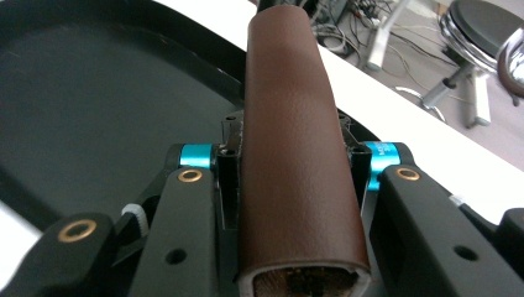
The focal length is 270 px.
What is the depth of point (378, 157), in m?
0.090
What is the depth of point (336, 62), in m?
0.272
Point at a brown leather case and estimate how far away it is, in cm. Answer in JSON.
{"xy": [299, 154], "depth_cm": 7.9}
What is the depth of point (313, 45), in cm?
11.7
